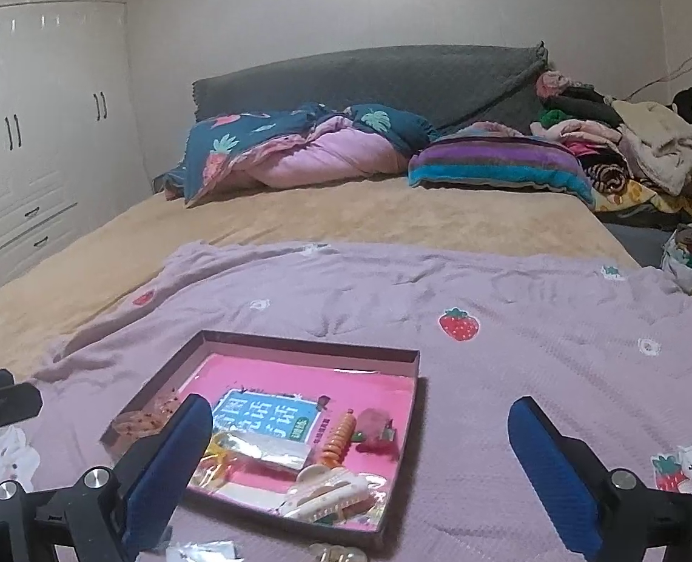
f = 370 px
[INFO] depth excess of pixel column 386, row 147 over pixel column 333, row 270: 0.6 meters
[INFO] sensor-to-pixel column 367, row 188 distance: 1.3 meters
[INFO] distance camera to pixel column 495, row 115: 1.8 meters
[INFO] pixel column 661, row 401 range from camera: 0.3 meters
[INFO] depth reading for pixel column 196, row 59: 2.2 meters
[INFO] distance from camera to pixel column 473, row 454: 0.3 meters
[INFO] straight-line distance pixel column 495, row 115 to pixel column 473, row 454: 1.9 meters
